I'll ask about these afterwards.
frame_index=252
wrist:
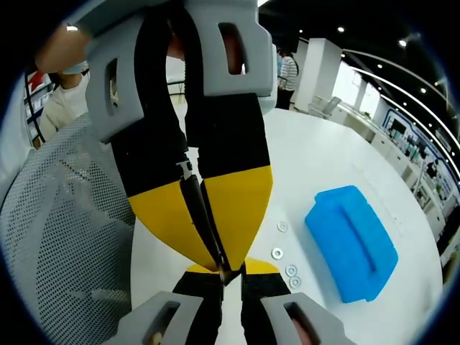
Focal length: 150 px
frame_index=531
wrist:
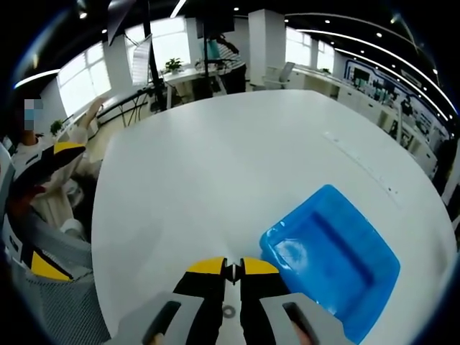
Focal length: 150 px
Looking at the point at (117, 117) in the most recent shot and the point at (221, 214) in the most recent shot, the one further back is the point at (117, 117) in the most recent shot.
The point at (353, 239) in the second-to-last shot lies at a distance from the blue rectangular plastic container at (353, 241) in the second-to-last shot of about 0.4 centimeters.
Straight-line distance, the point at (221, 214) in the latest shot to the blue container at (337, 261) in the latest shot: 17.4 centimeters.
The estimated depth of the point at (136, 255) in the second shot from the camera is 16.1 centimeters.
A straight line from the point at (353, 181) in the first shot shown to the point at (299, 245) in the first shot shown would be 28.6 centimeters long.
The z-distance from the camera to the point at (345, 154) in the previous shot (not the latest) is 42.9 centimeters.
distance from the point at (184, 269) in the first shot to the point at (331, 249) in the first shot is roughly 18.3 centimeters
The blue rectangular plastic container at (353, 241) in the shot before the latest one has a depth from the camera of 18.4 centimeters.
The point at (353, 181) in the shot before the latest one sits 31.4 centimeters from the camera.
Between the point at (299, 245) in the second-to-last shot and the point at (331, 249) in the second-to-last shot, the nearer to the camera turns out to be the point at (331, 249) in the second-to-last shot.
